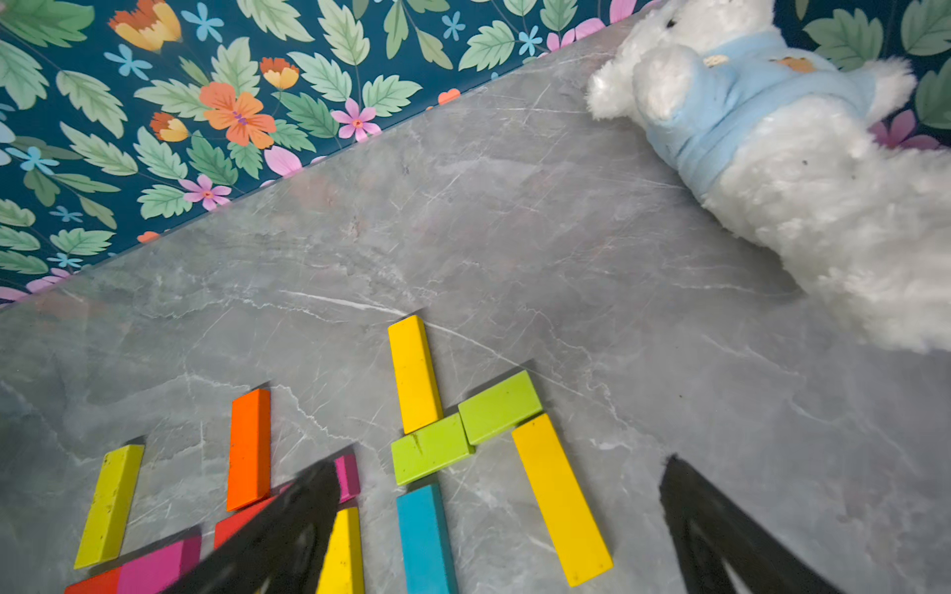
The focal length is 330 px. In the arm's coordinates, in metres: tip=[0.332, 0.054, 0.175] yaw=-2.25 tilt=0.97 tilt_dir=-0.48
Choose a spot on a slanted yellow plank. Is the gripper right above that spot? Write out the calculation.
Slanted yellow plank: at (560, 497)
Where the gripper would land: (552, 479)
Gap right in the image ≈ 0.005 m
Gap up in the image ≈ -0.009 m
Image right, in the arm's axes = (cos(yaw), sin(yaw)) = (cos(-2.25), sin(-2.25)) = (-0.628, -0.778)
Image up, in the arm's axes = (-sin(yaw), cos(yaw)) = (0.778, -0.628)
Move = gap right × image right + gap up × image up = 0.005 × (-0.628, -0.778) + (-0.009) × (0.778, -0.628) = (-0.010, 0.002) m
Target = tip + move = (0.332, 0.054) + (-0.010, 0.002) = (0.322, 0.056) m
Distance to move = √((-0.010)² + 0.002²) = 0.010 m
Lined up (within 0.02 m)? 0.010 < 0.02, so yes
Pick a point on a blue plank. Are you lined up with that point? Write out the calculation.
Blue plank: at (425, 540)
Where the gripper would land: (552, 479)
Gap right in the image ≈ -0.090 m
Gap up in the image ≈ -0.035 m
Image right, in the arm's axes = (cos(yaw), sin(yaw)) = (cos(-2.25), sin(-2.25)) = (-0.628, -0.778)
Image up, in the arm's axes = (-sin(yaw), cos(yaw)) = (0.778, -0.628)
Move = gap right × image right + gap up × image up = -0.090 × (-0.628, -0.778) + (-0.035) × (0.778, -0.628) = (0.029, 0.092) m
Target = tip + move = (0.332, 0.054) + (0.029, 0.092) = (0.361, 0.146) m
Distance to move = √(0.029² + 0.092²) = 0.096 m
Lined up (within 0.02 m)? 0.096 ≥ 0.02, so no
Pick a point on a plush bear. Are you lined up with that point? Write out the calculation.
Plush bear: at (772, 153)
Where the gripper would land: (552, 479)
Gap right in the image ≈ 0.151 m
Gap up in the image ≈ 0.159 m
Image right, in the arm's axes = (cos(yaw), sin(yaw)) = (cos(-2.25), sin(-2.25)) = (-0.628, -0.778)
Image up, in the arm's axes = (-sin(yaw), cos(yaw)) = (0.778, -0.628)
Move = gap right × image right + gap up × image up = 0.151 × (-0.628, -0.778) + 0.159 × (0.778, -0.628) = (0.029, -0.217) m
Target = tip + move = (0.332, 0.054) + (0.029, -0.217) = (0.361, -0.163) m
Distance to move = √(0.029² + (-0.217)²) = 0.219 m
Lined up (within 0.02 m)? 0.219 ≥ 0.02, so no
